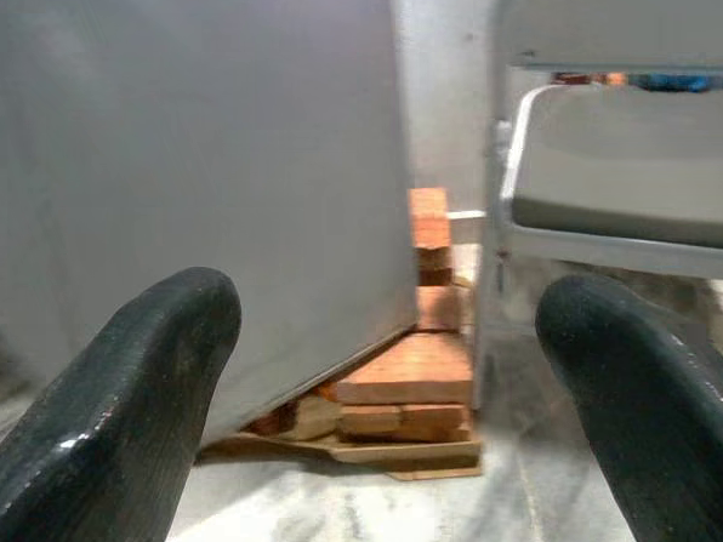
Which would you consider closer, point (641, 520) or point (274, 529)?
point (641, 520)

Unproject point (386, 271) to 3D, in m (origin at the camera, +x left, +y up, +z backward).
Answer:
(-0.038, 0.000, -0.780)

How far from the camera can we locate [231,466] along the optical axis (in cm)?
92.3

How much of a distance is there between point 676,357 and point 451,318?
796 millimetres

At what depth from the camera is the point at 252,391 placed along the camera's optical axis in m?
0.738

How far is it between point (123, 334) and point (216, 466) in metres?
0.959

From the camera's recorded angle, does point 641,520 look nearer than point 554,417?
Yes

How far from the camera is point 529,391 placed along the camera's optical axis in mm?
938

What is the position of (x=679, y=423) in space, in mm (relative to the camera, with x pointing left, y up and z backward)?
(-42, -20, -65)

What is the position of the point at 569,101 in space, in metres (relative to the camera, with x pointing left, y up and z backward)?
(-0.357, 0.292, -0.842)

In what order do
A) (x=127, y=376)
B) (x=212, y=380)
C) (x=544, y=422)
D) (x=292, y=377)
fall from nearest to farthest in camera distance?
(x=127, y=376)
(x=212, y=380)
(x=292, y=377)
(x=544, y=422)

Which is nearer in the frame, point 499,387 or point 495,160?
point 495,160

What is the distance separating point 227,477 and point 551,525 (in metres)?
0.560

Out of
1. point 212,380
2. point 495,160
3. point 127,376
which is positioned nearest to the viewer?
point 127,376

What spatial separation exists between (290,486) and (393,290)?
1.316 feet

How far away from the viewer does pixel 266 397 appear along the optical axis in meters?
0.759

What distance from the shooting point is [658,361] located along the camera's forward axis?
0.070 metres

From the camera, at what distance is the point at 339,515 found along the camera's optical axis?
83.0cm

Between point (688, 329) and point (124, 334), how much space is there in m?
0.082

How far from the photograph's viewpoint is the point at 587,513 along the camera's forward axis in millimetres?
772

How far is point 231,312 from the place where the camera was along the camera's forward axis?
97 mm

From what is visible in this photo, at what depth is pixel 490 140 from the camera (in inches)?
25.62

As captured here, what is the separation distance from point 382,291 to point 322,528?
0.406 meters
